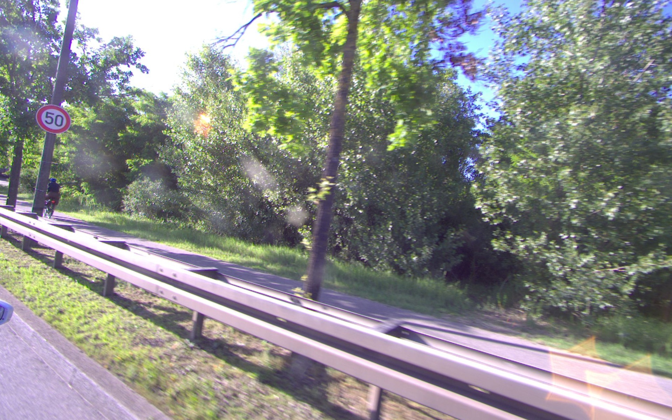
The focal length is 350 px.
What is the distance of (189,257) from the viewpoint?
8.91 meters

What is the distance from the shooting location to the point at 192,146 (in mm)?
13626

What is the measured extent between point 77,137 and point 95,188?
4.33 metres

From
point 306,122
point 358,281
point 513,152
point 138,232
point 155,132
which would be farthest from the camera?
point 155,132

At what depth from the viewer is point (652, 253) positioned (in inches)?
235

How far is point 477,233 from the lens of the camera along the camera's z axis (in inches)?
414

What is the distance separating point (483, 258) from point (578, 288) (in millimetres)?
5586

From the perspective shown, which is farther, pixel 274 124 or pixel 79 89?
pixel 79 89

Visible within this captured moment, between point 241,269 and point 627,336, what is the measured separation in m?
7.24

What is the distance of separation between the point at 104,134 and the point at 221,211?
17.2 meters

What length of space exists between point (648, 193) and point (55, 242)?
908 centimetres

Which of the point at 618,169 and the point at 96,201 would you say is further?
the point at 96,201

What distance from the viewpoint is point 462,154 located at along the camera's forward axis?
34.2 feet

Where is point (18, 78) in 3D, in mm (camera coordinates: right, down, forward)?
(-8861, -3781, 9604)

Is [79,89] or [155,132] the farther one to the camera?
[155,132]

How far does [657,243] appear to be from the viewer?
6.11m

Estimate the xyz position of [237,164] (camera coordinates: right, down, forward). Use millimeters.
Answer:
(-4119, -2171, 14152)

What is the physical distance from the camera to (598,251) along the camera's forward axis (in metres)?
6.80

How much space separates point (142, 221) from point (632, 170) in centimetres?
1998

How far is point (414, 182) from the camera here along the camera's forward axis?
880 cm

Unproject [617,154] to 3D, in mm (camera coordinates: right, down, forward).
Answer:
(4592, -1025, 5655)

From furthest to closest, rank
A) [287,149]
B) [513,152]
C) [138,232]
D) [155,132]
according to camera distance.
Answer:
[155,132] > [138,232] > [513,152] > [287,149]

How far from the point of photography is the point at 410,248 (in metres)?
8.71
